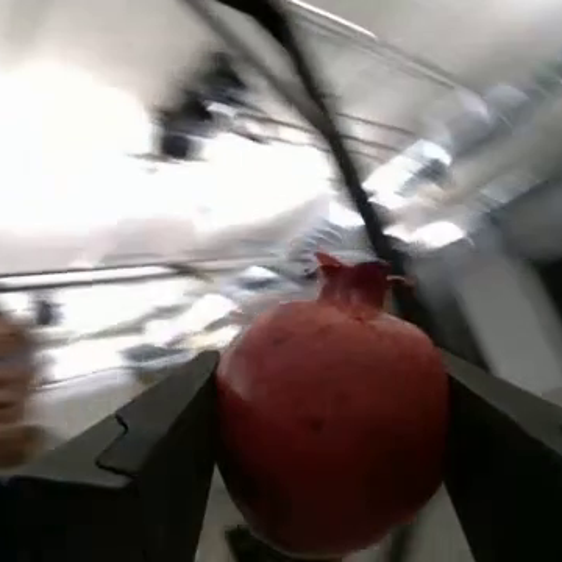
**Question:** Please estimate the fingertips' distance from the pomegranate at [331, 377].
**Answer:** 2.7 cm.

